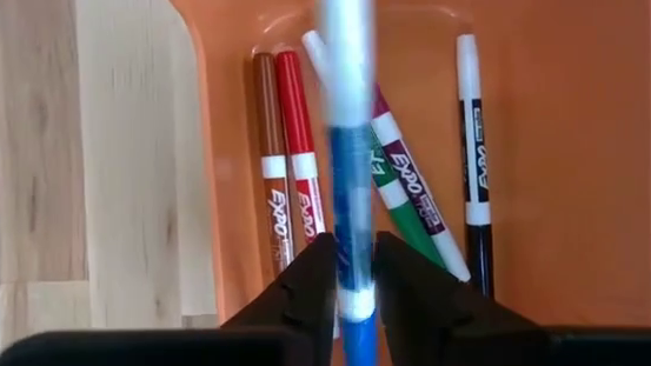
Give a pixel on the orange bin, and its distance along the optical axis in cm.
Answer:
[573, 146], 14.4 cm

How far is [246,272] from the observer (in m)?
0.147

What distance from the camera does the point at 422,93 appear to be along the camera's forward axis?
16.8cm

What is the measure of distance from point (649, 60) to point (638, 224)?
0.050 metres

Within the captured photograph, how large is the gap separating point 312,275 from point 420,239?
9.6 cm

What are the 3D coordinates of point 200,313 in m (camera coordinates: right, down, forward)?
(-0.059, 0.062, 0.180)

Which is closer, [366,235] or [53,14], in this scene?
[366,235]

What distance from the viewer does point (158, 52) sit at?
168 mm

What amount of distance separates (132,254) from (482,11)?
190 millimetres

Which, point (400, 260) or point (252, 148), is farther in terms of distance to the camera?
point (252, 148)

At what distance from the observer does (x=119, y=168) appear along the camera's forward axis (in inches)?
6.77

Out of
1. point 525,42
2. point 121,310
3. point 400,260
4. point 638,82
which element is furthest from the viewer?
point 121,310

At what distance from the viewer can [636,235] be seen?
12.2cm

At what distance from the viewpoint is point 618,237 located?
12.8 centimetres

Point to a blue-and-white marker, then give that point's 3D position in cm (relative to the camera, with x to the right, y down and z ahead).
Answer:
(347, 146), at (0.6, -0.9, 9.5)

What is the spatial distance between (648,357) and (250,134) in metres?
0.142

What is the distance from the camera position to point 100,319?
0.585ft

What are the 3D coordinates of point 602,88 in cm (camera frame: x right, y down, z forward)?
(9.5, -3.2, 13.1)

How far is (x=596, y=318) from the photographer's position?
14.0 cm
